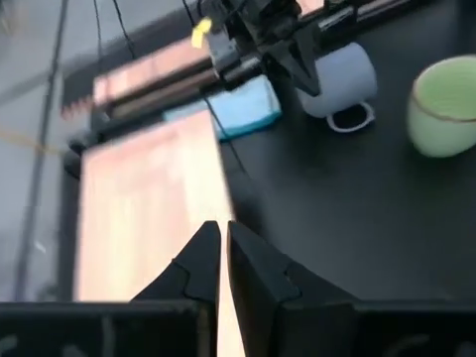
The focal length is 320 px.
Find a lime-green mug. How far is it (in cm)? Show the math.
Pixel: (459, 98)
Opposite edges: (458, 57), (458, 153)
Size in pixels = 153 - 57 = 96 px
True size ~ 11.2 cm
Distance from the camera = focal length * true size / size in pixels = 320 * 11.2 / 96 = 37.3 cm
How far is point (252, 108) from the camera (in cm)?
54.8
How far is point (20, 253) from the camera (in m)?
1.801
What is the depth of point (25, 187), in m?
2.051
